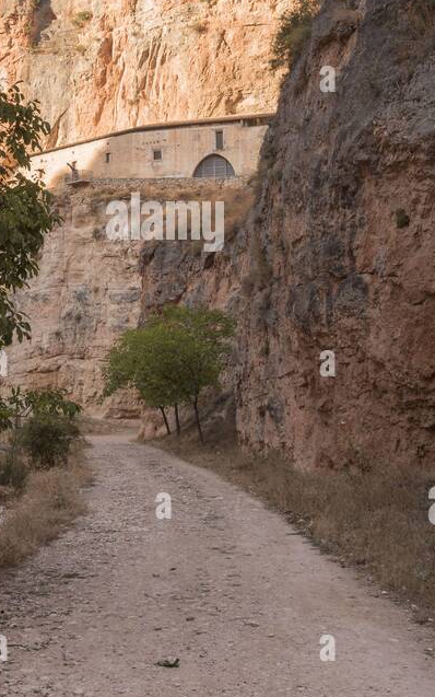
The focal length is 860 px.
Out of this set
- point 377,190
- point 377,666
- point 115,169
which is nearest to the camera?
point 377,666

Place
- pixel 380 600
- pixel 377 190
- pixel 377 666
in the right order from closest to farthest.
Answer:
pixel 377 666 < pixel 380 600 < pixel 377 190

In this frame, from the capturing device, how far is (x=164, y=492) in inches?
741

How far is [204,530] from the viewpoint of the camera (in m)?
14.2

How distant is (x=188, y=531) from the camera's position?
46.6ft

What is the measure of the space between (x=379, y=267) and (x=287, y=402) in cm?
691

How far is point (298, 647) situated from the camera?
7.75 m

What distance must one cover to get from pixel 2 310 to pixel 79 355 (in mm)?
43563

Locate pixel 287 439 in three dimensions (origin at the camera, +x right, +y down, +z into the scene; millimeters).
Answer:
(1675, 2138, 21010)

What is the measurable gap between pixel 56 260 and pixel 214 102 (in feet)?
75.2

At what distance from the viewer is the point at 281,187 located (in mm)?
21692

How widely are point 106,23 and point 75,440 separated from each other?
52667 mm

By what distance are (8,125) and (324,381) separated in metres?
9.18

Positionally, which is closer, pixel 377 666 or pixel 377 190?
pixel 377 666

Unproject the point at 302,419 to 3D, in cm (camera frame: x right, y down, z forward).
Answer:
(187, 154, 1946)

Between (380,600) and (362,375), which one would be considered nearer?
(380,600)

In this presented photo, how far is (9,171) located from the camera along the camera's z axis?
963cm

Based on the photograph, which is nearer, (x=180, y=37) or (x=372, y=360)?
(x=372, y=360)

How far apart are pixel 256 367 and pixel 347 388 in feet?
28.9

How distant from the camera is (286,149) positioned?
21506 millimetres

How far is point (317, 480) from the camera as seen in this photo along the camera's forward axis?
1683 centimetres

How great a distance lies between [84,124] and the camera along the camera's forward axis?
7382cm

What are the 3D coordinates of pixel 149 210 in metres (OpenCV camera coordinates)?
(-4.17, -8.44, 51.52)
